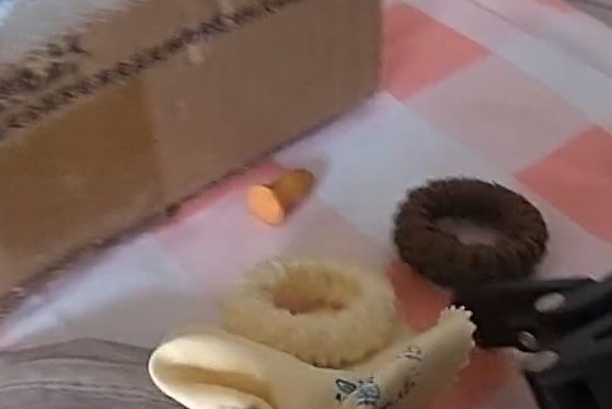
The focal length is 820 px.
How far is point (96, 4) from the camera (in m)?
0.28
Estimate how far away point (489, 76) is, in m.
0.32
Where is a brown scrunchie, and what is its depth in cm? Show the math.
Pixel: (454, 263)
Edges: (394, 242), (545, 219)
Size in pixels = √((545 - 394)² + (242 - 219)²) = 153 px
True size ≈ 4.9 cm
Depth = focal length · true size / size in pixels = 820 · 4.9 / 153 = 26.3 cm
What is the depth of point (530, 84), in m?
0.32
